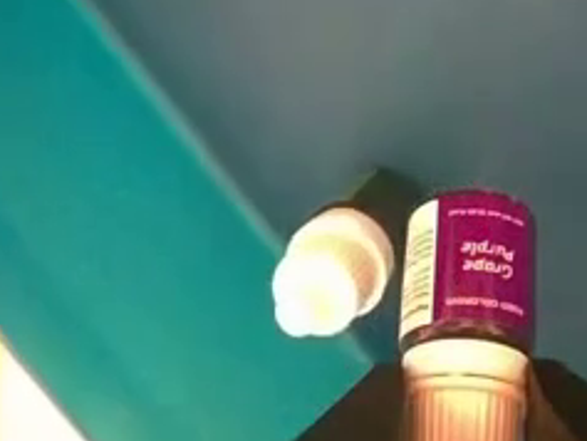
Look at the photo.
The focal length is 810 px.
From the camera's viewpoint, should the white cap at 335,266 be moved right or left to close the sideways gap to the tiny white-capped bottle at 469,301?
Right
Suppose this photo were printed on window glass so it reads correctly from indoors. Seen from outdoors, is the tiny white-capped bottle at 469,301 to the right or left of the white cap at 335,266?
Left
